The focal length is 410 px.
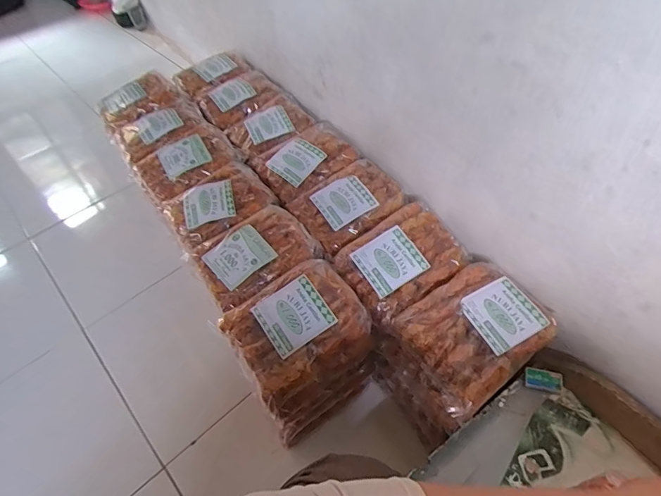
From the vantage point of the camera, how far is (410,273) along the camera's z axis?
673 millimetres

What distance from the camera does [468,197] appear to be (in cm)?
67.6

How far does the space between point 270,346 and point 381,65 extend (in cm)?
49.6

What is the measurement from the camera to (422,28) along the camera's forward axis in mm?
590

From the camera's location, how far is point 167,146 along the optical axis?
3.094 ft

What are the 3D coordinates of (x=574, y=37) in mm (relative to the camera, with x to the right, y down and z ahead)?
(252, -216, 422)

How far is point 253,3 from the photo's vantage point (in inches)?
38.69

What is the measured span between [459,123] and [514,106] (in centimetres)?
11.1

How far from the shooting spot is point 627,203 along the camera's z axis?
1.490 ft

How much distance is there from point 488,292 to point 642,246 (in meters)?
0.210

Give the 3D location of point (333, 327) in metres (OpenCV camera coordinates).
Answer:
(0.004, 0.119, 0.614)

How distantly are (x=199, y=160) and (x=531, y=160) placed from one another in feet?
2.146

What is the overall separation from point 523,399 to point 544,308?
143 millimetres

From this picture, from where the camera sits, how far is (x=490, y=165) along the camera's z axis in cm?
60.6

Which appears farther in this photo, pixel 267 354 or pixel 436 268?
pixel 436 268

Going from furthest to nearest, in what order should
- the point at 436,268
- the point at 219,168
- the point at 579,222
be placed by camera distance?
the point at 219,168 → the point at 436,268 → the point at 579,222

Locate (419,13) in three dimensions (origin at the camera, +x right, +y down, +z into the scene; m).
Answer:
(0.125, -0.331, 0.577)

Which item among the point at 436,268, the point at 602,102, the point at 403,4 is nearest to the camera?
the point at 602,102

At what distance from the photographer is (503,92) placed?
1.712 feet

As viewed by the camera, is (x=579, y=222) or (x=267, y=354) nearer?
(x=579, y=222)

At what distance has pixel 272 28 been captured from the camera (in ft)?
3.244

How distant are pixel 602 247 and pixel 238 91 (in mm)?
884

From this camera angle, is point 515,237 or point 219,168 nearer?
point 515,237
